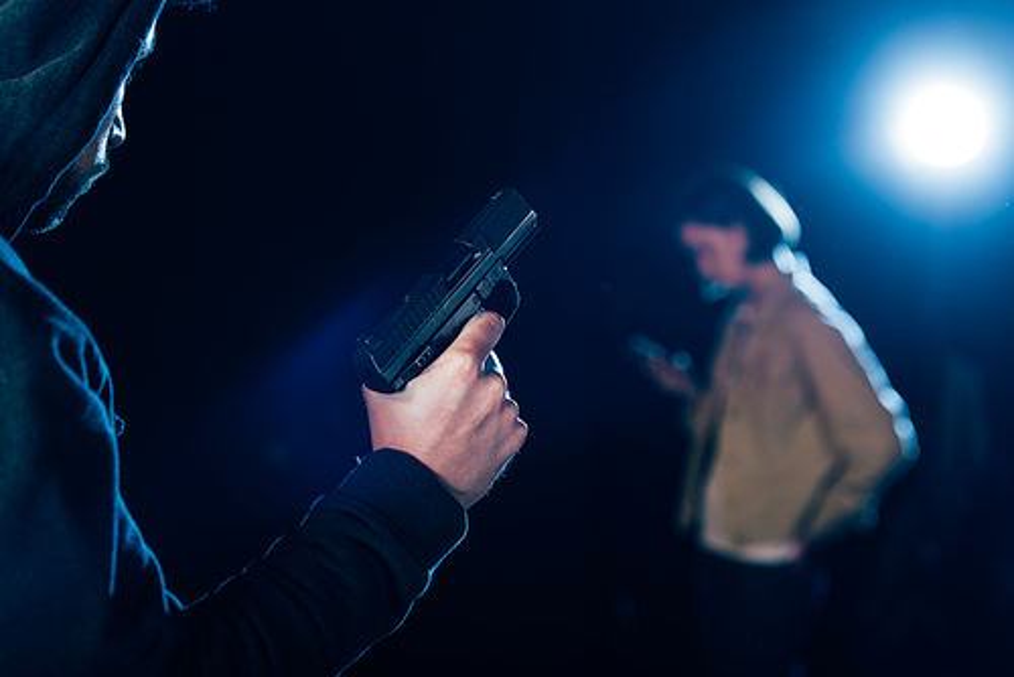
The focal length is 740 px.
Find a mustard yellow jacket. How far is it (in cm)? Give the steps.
Pixel: (793, 422)
Edge pixels: (767, 540), (822, 286)
Size in pixels = √((822 - 767)² + (540 - 286)²) = 260 px
Physical size ≈ 55.0 cm
Depth = focal length · physical size / size in pixels = 740 · 55.0 / 260 = 156.5 cm
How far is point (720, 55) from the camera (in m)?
1.81
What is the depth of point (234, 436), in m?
1.28
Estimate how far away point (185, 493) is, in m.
1.23
